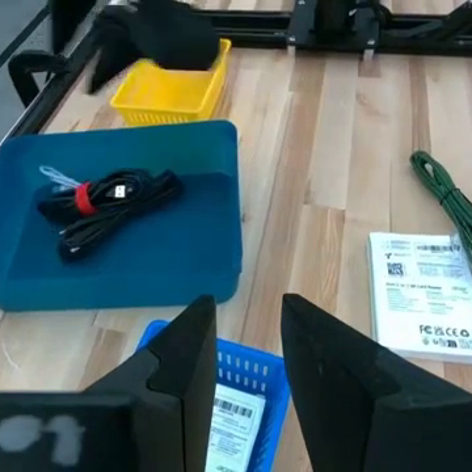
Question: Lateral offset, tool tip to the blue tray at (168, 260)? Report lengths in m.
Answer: Left by 0.057 m.

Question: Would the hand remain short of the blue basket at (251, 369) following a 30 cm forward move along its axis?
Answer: No.

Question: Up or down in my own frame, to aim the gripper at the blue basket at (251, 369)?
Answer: Down.

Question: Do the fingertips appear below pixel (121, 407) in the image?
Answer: No.

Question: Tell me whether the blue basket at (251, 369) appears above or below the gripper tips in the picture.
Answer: Below.

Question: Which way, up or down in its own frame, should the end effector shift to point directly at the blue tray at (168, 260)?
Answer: Down.

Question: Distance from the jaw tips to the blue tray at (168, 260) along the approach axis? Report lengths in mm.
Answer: Approximately 299 mm.

